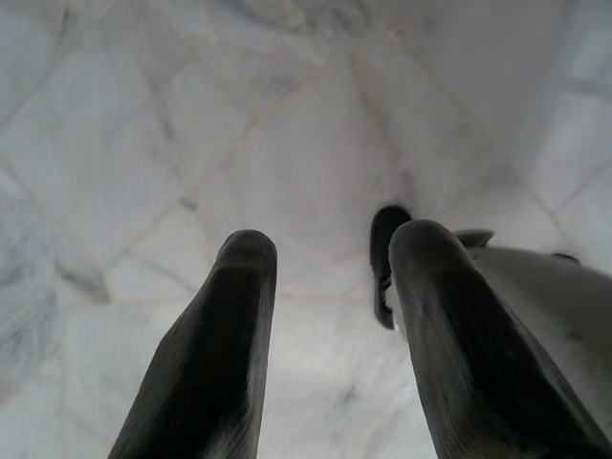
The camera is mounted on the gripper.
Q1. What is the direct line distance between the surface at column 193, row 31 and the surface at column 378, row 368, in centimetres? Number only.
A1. 63.5

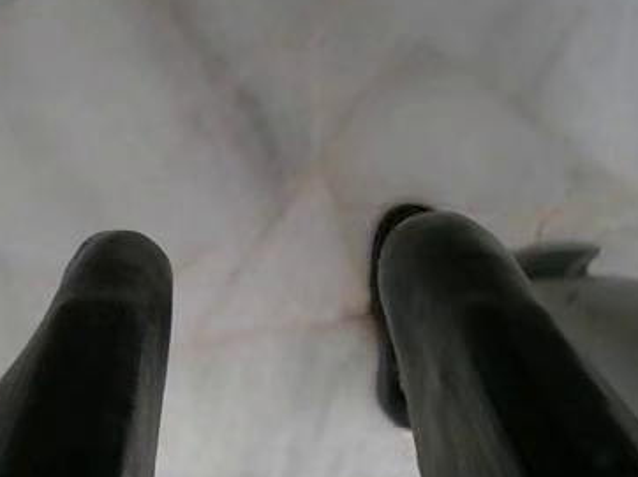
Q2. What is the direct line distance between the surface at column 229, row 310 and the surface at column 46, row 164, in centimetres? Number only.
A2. 21.1

